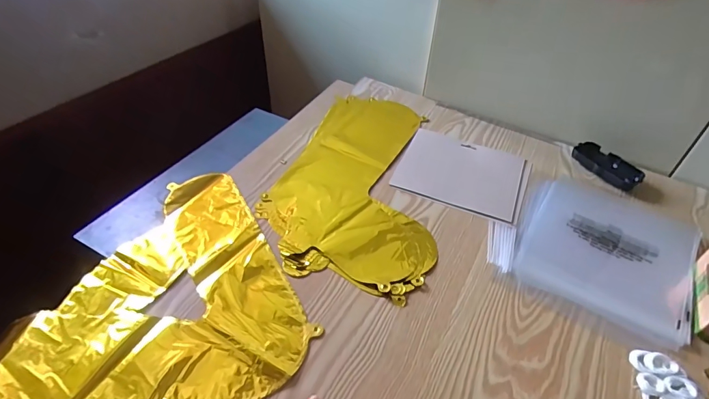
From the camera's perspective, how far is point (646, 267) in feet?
1.837

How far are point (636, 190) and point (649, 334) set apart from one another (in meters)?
0.292

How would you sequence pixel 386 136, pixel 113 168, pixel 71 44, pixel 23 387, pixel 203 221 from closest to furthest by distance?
pixel 23 387 → pixel 203 221 → pixel 386 136 → pixel 71 44 → pixel 113 168

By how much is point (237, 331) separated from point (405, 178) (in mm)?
350

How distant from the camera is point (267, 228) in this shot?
23.01 inches

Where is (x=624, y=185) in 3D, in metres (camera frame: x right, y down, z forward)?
(0.444, -0.023, 0.679)

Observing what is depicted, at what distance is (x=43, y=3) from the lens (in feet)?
2.515

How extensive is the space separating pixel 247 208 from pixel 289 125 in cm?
23.1

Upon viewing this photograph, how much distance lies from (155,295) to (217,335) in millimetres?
101

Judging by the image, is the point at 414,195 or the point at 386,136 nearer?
the point at 414,195

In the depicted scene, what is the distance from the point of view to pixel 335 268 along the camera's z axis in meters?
0.539

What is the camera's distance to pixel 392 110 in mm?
821

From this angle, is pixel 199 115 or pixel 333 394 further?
pixel 199 115

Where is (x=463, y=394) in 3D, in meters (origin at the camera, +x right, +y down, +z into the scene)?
(0.114, 0.203, 0.431)

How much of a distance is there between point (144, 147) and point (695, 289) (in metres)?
1.157

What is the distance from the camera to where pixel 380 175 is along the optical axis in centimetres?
67.6

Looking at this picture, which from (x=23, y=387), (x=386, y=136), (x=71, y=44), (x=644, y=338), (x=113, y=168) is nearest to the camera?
(x=23, y=387)

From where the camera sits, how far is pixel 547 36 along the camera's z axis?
27.98 inches

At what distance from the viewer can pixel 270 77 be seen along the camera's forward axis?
45.21 inches

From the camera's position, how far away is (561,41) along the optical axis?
708mm

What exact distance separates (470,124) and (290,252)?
1.493ft

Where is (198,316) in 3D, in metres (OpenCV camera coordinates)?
(-0.180, 0.135, 0.478)

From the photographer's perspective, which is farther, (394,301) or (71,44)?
(71,44)
